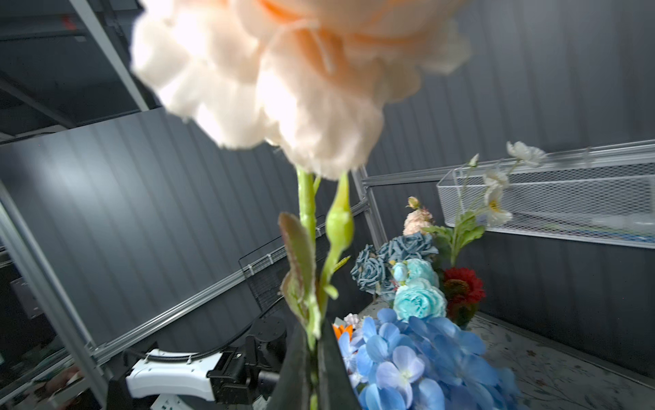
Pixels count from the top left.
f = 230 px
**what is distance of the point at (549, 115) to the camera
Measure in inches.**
18.0

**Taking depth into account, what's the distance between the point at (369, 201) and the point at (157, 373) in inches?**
33.7

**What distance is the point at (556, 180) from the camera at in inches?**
17.5

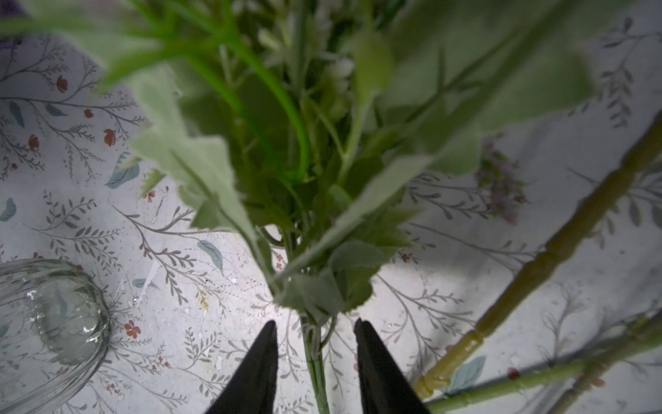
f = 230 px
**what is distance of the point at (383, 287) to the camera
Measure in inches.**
5.3

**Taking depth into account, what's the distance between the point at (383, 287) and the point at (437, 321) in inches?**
1.3

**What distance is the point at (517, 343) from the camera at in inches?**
4.8

